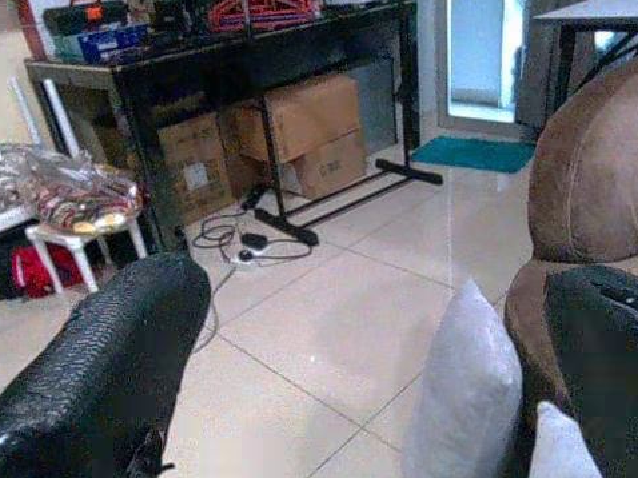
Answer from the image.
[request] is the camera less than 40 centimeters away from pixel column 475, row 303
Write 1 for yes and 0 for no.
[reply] 0
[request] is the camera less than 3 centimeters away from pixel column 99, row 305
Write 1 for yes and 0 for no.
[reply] 0
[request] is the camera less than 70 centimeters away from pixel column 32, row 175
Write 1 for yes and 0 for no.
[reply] 0
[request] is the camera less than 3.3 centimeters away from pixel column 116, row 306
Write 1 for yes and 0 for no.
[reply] 0
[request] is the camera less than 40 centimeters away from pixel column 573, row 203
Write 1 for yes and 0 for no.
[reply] 0
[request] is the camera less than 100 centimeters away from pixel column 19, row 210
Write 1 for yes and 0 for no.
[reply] 0
